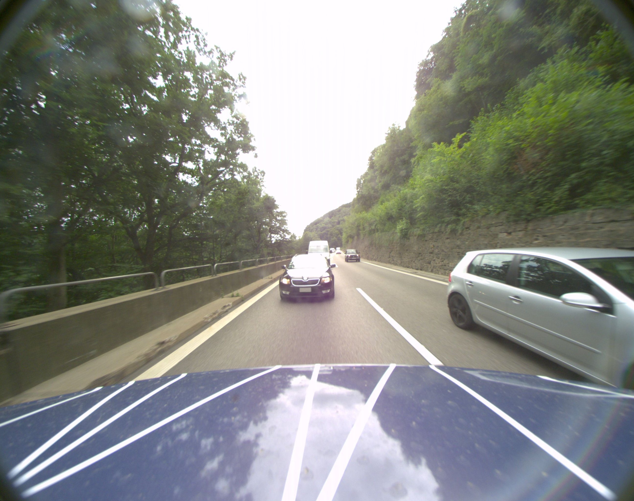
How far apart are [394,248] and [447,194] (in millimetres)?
8635

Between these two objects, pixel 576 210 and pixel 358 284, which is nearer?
pixel 576 210

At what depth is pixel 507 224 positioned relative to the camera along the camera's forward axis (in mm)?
7757

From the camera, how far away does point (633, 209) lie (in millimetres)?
4730

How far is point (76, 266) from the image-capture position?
13.6 metres

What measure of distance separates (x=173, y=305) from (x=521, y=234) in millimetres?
10171

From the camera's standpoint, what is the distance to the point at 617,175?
17.1ft

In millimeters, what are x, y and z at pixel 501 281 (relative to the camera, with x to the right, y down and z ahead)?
(3706, 584, 4494)

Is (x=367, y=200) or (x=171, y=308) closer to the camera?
(x=171, y=308)

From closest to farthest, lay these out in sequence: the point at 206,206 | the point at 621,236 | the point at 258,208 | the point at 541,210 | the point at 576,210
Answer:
the point at 621,236, the point at 576,210, the point at 541,210, the point at 206,206, the point at 258,208

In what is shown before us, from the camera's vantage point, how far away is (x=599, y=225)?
5.19 meters

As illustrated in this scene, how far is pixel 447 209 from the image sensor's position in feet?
37.8

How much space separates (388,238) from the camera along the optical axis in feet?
72.4

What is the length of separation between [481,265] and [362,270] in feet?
41.9

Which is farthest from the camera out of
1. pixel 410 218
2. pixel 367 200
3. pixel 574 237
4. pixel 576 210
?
pixel 367 200

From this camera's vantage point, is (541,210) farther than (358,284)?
No

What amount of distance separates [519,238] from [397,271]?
8.62 m

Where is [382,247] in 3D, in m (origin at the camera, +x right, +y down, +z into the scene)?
(6.93, -0.56, 24.06)

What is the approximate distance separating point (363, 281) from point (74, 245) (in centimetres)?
1170

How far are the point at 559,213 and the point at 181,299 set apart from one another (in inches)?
398

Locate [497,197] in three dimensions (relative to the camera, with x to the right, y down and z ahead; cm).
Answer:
(689, -213, 854)

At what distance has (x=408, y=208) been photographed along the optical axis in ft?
55.4

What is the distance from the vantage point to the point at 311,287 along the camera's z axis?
784 centimetres
